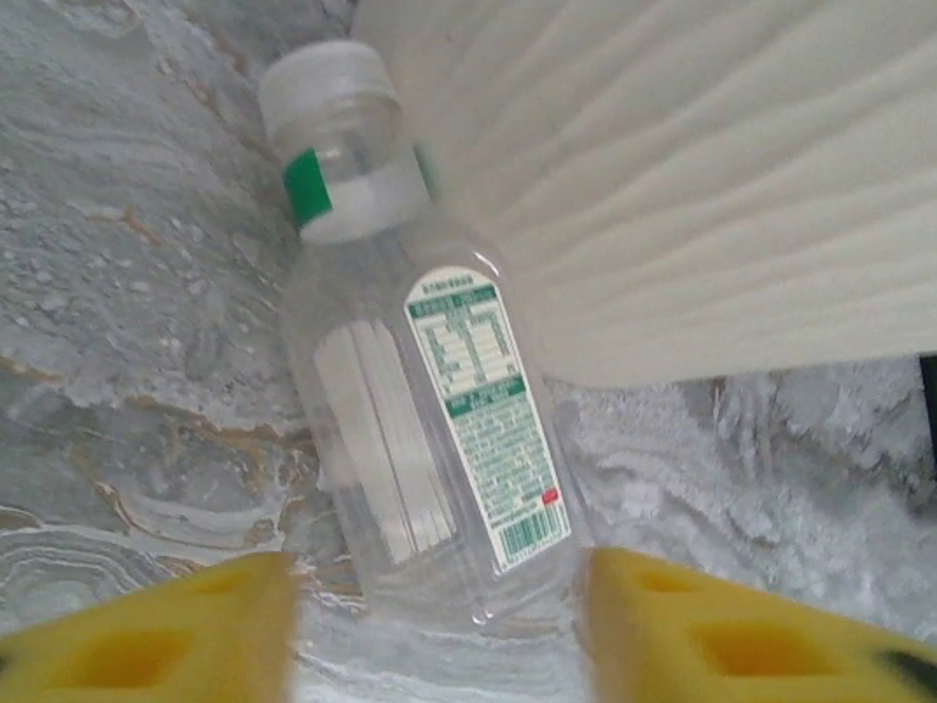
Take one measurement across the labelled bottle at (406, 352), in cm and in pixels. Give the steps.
Physical span ~ 16.2 cm
Edges: (305, 48), (496, 620)
Apparent span = sqrt((496 - 305)**2 + (620 - 48)**2) = 603 px
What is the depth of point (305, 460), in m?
0.208
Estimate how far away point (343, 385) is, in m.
0.167
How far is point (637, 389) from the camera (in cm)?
29.3
